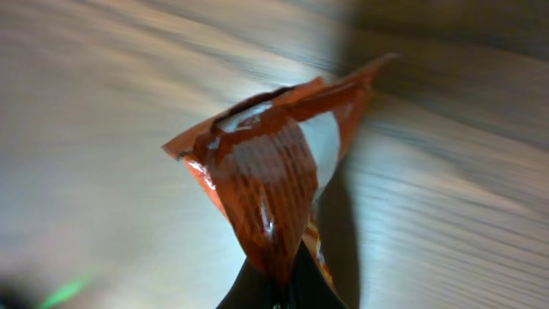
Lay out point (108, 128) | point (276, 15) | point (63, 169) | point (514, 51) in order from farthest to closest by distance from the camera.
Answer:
point (63, 169) → point (108, 128) → point (276, 15) → point (514, 51)

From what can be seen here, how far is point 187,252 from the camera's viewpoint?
7.63 inches

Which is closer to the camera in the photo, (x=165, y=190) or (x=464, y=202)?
(x=464, y=202)

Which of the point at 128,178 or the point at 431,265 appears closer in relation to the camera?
the point at 431,265

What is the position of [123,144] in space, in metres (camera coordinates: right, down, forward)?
(-0.091, -0.005, 0.170)

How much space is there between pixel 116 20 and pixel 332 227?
0.146m

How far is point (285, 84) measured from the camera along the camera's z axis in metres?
0.115

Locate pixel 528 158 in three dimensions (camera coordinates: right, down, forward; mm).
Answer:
(88, 2, 94)

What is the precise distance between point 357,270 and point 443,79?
0.100 meters

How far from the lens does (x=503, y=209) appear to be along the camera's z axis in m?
0.104

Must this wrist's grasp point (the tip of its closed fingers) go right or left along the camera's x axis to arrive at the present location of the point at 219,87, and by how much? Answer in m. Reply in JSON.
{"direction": "left", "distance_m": 0.024}

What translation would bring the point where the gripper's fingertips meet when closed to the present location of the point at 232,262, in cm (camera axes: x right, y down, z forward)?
(-2.6, 3.5, 8.5)

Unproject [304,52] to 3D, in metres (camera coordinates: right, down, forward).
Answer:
(0.013, -0.039, 0.107)

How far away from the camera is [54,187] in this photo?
0.224 metres

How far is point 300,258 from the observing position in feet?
0.237

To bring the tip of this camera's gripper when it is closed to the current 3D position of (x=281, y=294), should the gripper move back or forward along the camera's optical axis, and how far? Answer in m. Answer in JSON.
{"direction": "back", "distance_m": 0.031}

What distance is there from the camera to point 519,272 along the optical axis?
112 mm

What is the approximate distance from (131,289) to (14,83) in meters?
0.190

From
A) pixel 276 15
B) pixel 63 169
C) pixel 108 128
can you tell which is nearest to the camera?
pixel 276 15

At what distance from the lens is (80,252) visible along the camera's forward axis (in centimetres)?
25.9

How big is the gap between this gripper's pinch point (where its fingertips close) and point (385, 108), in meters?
0.068

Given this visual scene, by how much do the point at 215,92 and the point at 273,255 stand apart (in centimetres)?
8.4

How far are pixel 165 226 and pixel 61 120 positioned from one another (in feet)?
0.321

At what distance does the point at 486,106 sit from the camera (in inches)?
3.64

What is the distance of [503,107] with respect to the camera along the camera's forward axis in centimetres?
9.1

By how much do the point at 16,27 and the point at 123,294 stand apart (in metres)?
0.233

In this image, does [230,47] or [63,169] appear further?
[63,169]
